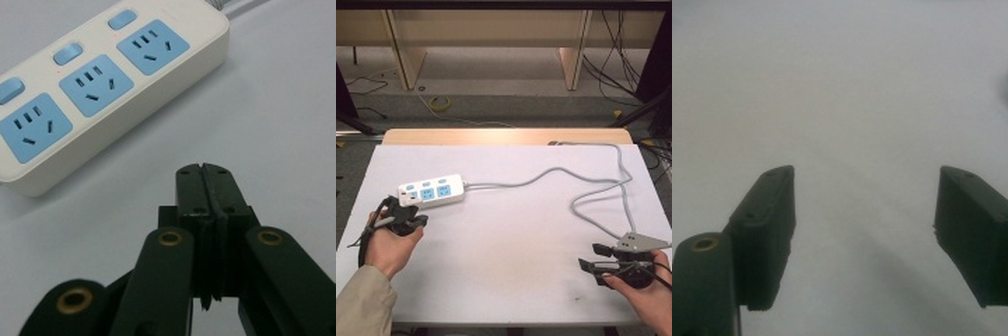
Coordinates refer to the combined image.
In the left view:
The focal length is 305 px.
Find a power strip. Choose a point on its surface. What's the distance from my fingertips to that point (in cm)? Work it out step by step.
Where the fingertips would meet: pixel (202, 188), depth ≈ 11.4 cm
Power strip: pixel (97, 92), depth ≈ 17.4 cm
Ahead = object depth - fingertip depth = 17.4 - 11.4 = 6.0 cm
Right of the fingertips ≈ -5.5 cm
Down from the fingertips ≈ -5.1 cm
Distance = √(ahead² + right² + down²) = √(6.0² + (-5.5)² + (-5.1)²) = 9.6 cm
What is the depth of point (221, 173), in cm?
11.3
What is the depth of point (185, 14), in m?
0.193
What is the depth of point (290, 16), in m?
0.227
